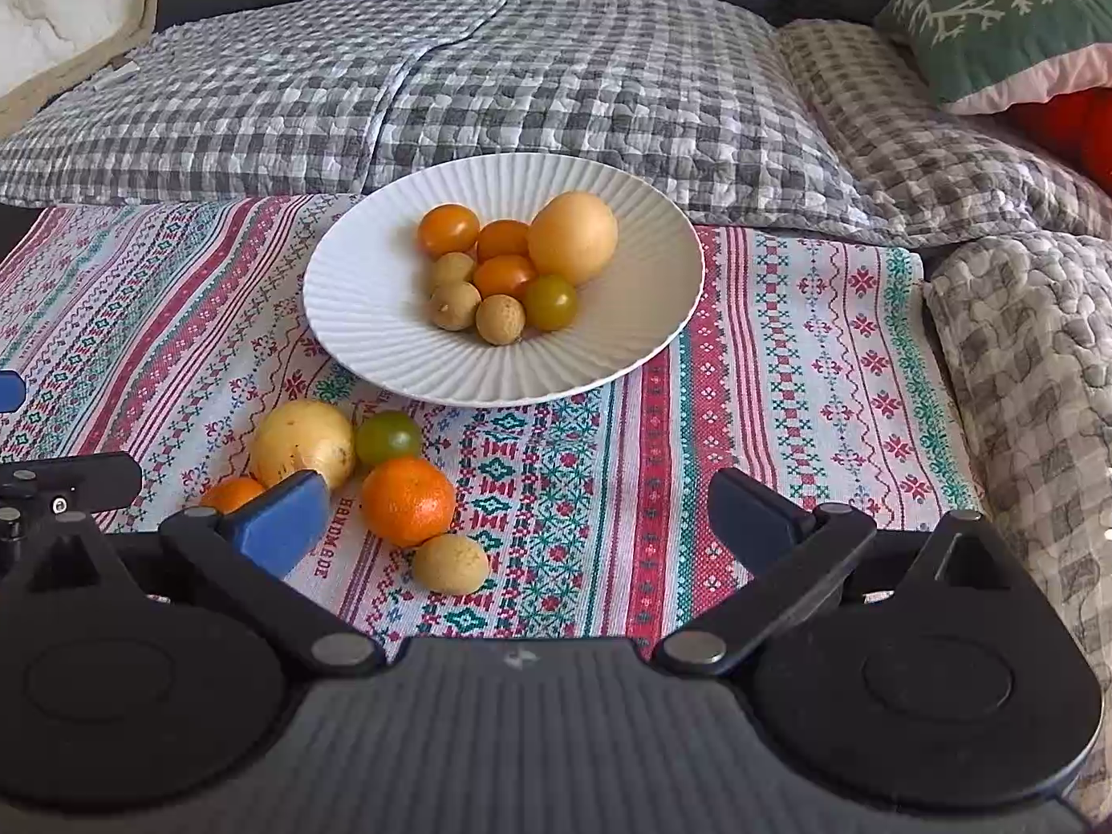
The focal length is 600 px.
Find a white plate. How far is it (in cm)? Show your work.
Position in the image: (363, 281)
Edge pixels: (304, 294), (703, 265)
Span in the image = √((703 − 304)² + (294 − 265)²) = 400 px
True span ≈ 20.5 cm
Distance from the camera = focal length × true span / span in the image = 600 × 20.5 / 400 = 30.8 cm
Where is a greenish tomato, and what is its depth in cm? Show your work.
Position in the image: (386, 433)
Edge pixels: (355, 444), (419, 429)
Span in the image = √((419 − 355)² + (444 − 429)²) = 66 px
True span ≈ 2.9 cm
Distance from the camera = focal length × true span / span in the image = 600 × 2.9 / 66 = 26.4 cm
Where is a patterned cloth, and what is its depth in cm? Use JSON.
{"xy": [150, 328], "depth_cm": 33.4}
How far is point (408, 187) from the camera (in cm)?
37.1
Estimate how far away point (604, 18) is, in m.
0.606
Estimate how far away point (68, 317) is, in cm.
35.5
